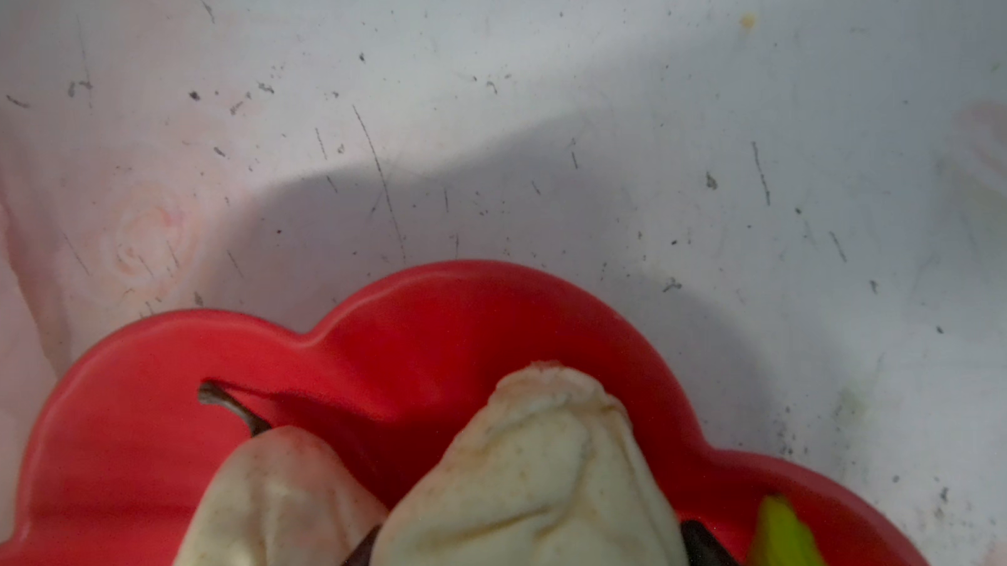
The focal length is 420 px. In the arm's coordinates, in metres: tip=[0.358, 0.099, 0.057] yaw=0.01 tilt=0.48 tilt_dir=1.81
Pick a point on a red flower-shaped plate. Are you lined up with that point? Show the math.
Red flower-shaped plate: pixel (178, 399)
Going straight down, the gripper lands at: (525, 535)
Error right in the image ≈ -0.090 m
Error up in the image ≈ 0.025 m
Image right, in the arm's axes = (cos(yaw), sin(yaw)) = (cos(0.01), sin(0.01)) = (1.000, 0.010)
Image up, in the arm's axes = (-sin(yaw), cos(yaw)) = (-0.010, 1.000)
Move = error right × image right + error up × image up = -0.090 × (1.000, 0.010) + 0.025 × (-0.010, 1.000) = (-0.090, 0.024) m
Goal = tip + move = (0.358, 0.099) + (-0.090, 0.024) = (0.268, 0.123) m
Length of the move = √((-0.090)² + 0.024²) = 0.093 m
Lined up (within 0.02 m)? 0.093 ≥ 0.02, so no
